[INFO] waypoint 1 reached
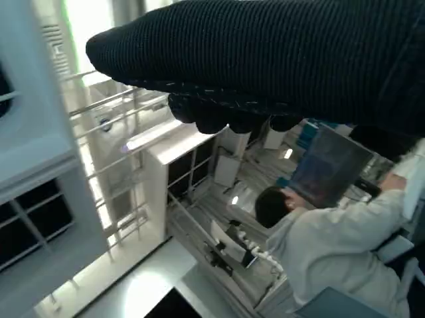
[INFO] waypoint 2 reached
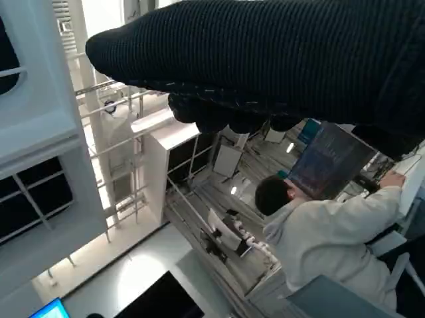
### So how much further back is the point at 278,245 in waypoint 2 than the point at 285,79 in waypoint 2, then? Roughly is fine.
101 centimetres.

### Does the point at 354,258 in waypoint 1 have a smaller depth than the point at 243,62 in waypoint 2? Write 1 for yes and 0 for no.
0

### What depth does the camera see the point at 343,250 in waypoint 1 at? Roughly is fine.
102 centimetres.

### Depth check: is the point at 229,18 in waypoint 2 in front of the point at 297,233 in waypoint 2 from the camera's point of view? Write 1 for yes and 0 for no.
1

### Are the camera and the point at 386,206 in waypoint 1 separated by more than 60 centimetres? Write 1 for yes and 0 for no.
1

